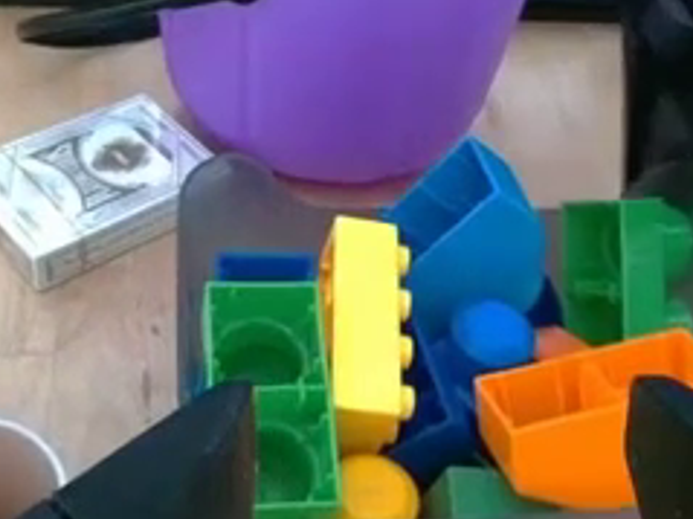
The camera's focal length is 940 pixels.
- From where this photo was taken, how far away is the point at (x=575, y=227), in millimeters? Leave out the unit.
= 321
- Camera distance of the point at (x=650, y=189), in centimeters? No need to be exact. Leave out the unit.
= 35
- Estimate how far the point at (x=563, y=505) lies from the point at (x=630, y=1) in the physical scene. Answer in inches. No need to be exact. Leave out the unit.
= 8
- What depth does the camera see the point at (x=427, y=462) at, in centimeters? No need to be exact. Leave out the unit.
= 27
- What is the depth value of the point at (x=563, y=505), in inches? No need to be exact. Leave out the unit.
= 10
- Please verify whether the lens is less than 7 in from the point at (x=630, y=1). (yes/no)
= No.
